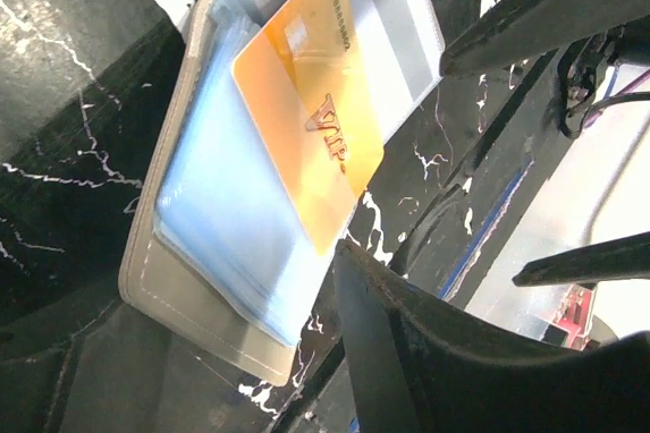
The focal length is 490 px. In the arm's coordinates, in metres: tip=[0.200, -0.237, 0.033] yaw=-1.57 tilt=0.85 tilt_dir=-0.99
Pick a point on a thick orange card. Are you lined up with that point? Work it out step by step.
Thick orange card: pixel (298, 65)
Where the gripper would land if lowered vertically: (253, 246)
Error right in the image ≈ 0.017 m
Error up in the image ≈ 0.053 m
Image right, in the arm's axes = (cos(yaw), sin(yaw)) = (cos(-1.57), sin(-1.57)) = (0.001, -1.000)
Image up, in the arm's axes = (-sin(yaw), cos(yaw)) = (1.000, 0.001)
Move = error right * image right + error up * image up = 0.017 * (0.001, -1.000) + 0.053 * (1.000, 0.001) = (0.053, -0.017) m
New position = tip + move = (0.200, -0.237) + (0.053, -0.017) = (0.253, -0.254) m
Distance to move = sqrt(0.053^2 + (-0.017)^2) = 0.056 m
Lined up (within 0.02 m)? 0.056 >= 0.02, so no
